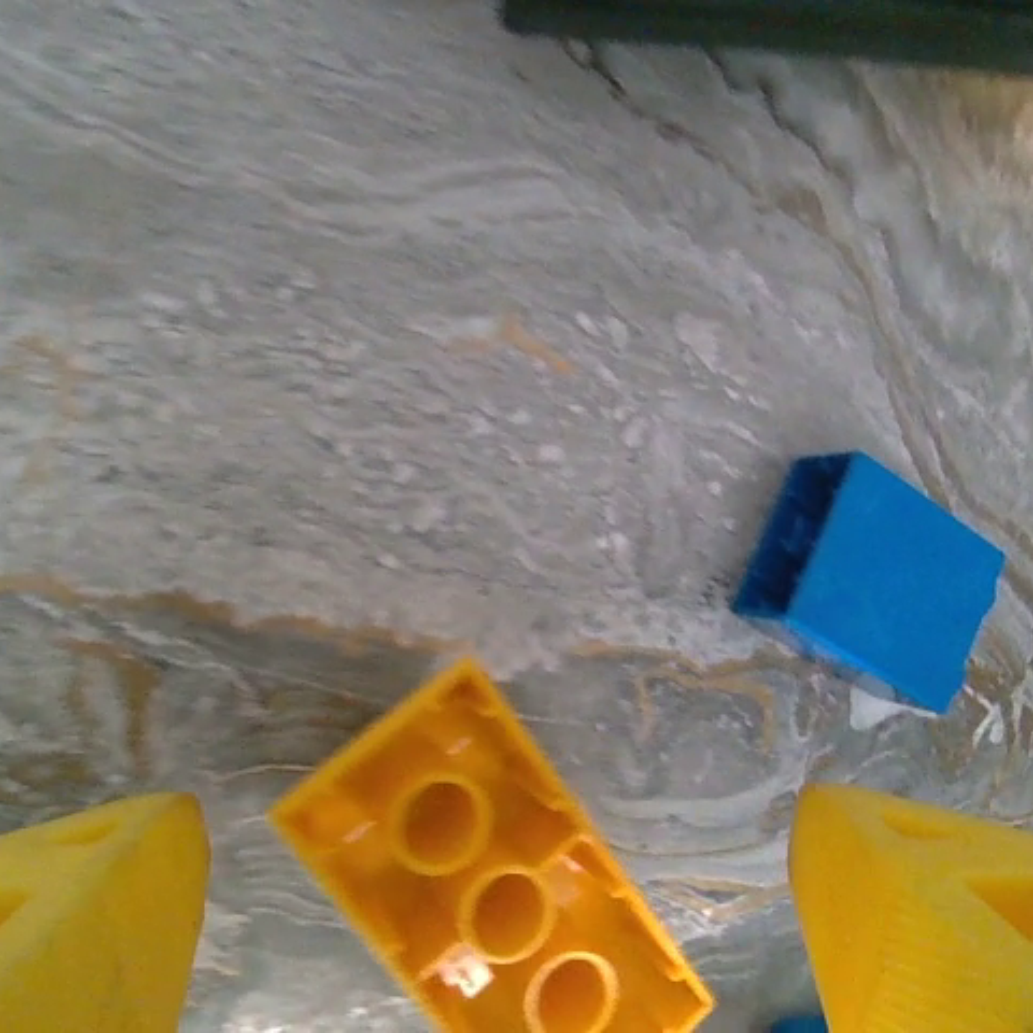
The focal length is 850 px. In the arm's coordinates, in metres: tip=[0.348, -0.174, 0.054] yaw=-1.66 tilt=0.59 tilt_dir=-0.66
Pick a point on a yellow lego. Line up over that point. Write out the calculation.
Yellow lego: at (444, 833)
Spot straight below the gripper: (447, 793)
Offset right in the picture ~ -0.001 m
Offset up in the picture ~ -0.005 m
Picture right, in the arm's axes = (cos(yaw), sin(yaw)) = (cos(-1.66), sin(-1.66)) = (-0.089, -0.996)
Picture up, in the arm's axes = (-sin(yaw), cos(yaw)) = (0.996, -0.089)
Move = offset right * picture right + offset up * picture up = -0.001 * (-0.089, -0.996) + (-0.005) * (0.996, -0.089) = (-0.005, 0.001) m
Goal = tip + move = (0.348, -0.174) + (-0.005, 0.001) = (0.343, -0.173) m
Length of the move = sqrt((-0.005)**2 + 0.001**2) = 0.005 m
Lined up before moving (within 0.02 m)? 0.005 < 0.02, so yes
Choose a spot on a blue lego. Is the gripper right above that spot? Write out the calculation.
Blue lego: at (881, 582)
Spot straight below the gripper: (447, 793)
Offset right in the picture ~ 0.076 m
Offset up in the picture ~ 0.026 m
Picture right, in the arm's axes = (cos(yaw), sin(yaw)) = (cos(-1.66), sin(-1.66)) = (-0.089, -0.996)
Picture up, in the arm's axes = (-sin(yaw), cos(yaw)) = (0.996, -0.089)
Move = offset right * picture right + offset up * picture up = 0.076 * (-0.089, -0.996) + 0.026 * (0.996, -0.089) = (0.019, -0.078) m
Goal = tip + move = (0.348, -0.174) + (0.019, -0.078) = (0.367, -0.252) m
Length of the move = sqrt(0.019**2 + (-0.078)**2) = 0.080 m
Lined up (within 0.02 m)? 0.080 >= 0.02, so no
